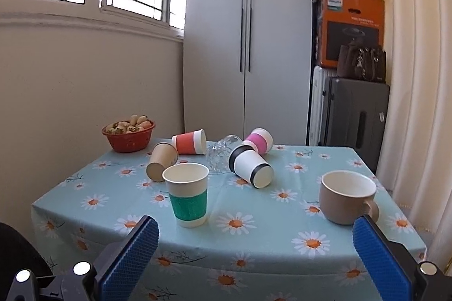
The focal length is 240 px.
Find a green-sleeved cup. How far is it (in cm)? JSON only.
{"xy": [185, 181], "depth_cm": 36.8}
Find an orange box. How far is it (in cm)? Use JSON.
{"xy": [350, 15], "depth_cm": 131.3}
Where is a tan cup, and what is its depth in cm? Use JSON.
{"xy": [356, 198], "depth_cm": 35.1}
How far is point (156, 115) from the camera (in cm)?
154.5
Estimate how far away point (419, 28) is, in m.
0.86
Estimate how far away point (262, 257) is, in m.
0.33
